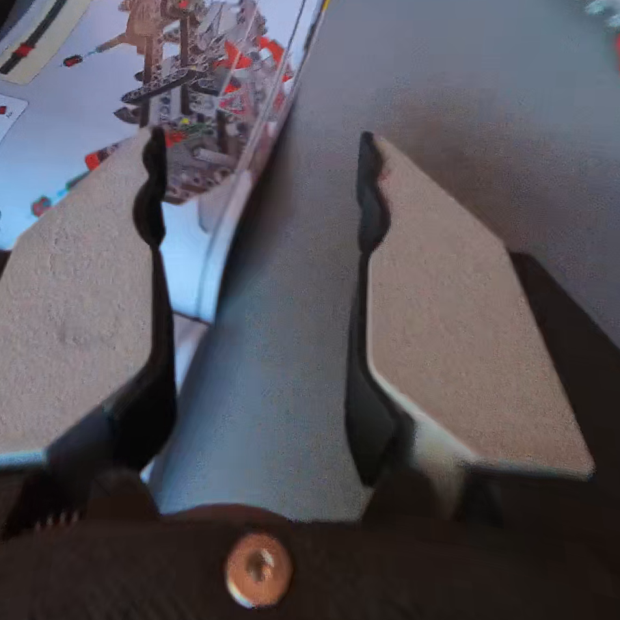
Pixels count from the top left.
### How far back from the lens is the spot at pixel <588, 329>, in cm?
~8.5 centimeters.

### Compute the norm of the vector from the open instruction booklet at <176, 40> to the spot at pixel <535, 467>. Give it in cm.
~20.7 centimeters.

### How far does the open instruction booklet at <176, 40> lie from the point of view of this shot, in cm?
~20.9 centimeters.

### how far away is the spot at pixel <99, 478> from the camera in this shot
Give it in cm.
~6.4 centimeters.

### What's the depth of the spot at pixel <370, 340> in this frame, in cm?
~8.0 centimeters.

